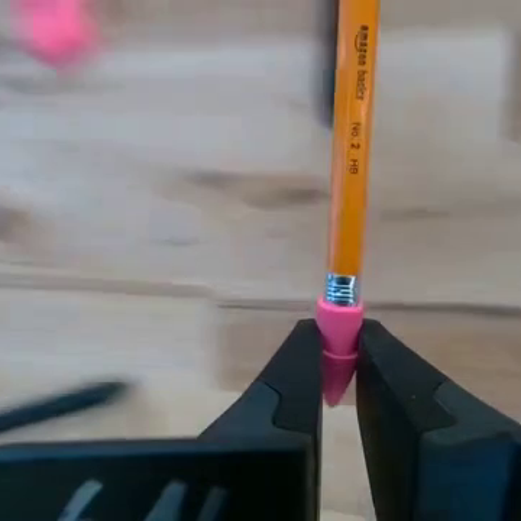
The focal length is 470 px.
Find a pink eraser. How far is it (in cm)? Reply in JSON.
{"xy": [340, 319], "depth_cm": 9.7}
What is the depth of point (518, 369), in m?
0.166
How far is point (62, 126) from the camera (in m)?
0.184
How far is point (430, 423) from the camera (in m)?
0.063
